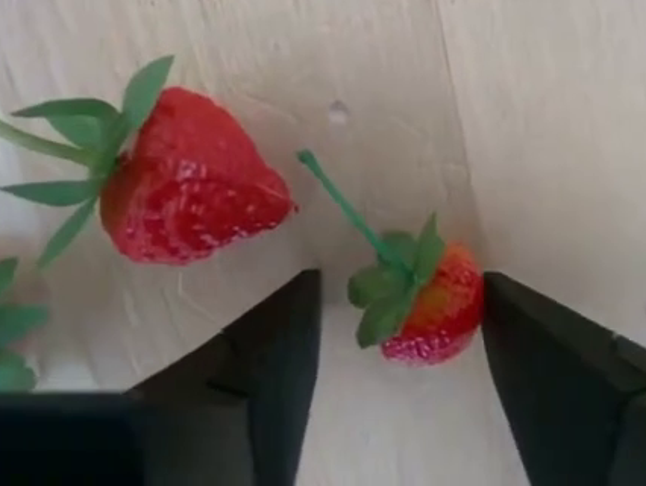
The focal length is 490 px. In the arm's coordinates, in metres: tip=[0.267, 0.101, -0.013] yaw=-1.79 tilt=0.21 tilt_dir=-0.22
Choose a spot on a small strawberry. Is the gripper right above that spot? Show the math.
Small strawberry: pixel (426, 304)
Where the gripper would land: (407, 294)
Error right in the picture ≈ 0.004 m
Error up in the picture ≈ 0.002 m
Picture right, in the arm's axes = (cos(yaw), sin(yaw)) = (cos(-1.79), sin(-1.79)) = (-0.217, -0.976)
Picture up, in the arm's axes = (-sin(yaw), cos(yaw)) = (0.976, -0.217)
Move = error right × picture right + error up × picture up = 0.004 × (-0.217, -0.976) + 0.002 × (0.976, -0.217) = (0.001, -0.004) m
Target = tip + move = (0.267, 0.101) + (0.001, -0.004) = (0.268, 0.097) m
Distance to move = √(0.001² + (-0.004)²) = 0.004 m
Lined up (within 0.02 m)? 0.004 < 0.02, so yes
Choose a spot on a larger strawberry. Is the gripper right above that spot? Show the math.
Larger strawberry: pixel (190, 175)
Where the gripper would land: (407, 294)
Error right in the picture ≈ -0.037 m
Error up in the picture ≈ 0.028 m
Picture right, in the arm's axes = (cos(yaw), sin(yaw)) = (cos(-1.79), sin(-1.79)) = (-0.217, -0.976)
Picture up, in the arm's axes = (-sin(yaw), cos(yaw)) = (0.976, -0.217)
Move = error right × picture right + error up × picture up = -0.037 × (-0.217, -0.976) + 0.028 × (0.976, -0.217) = (0.035, 0.030) m
Target = tip + move = (0.267, 0.101) + (0.035, 0.030) = (0.302, 0.131) m
Distance to move = √(0.035² + 0.030²) = 0.046 m
Lined up (within 0.02 m)? 0.046 ≥ 0.02, so no
